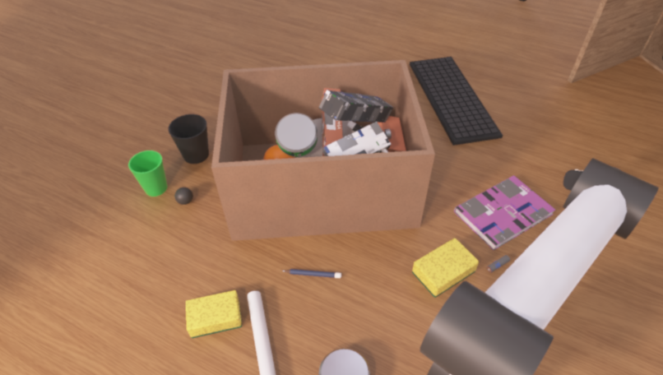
Please tell me the depth of the battery at (498, 263) as seen from the camera. Measure in inches. About 37.8 inches.
Please tell me the depth of the box at (354, 107) as seen from the camera. Measure in inches. About 36.2 inches.
Guess how far the book at (503, 211) is from the lens. Measure in inches. About 41.1 inches.
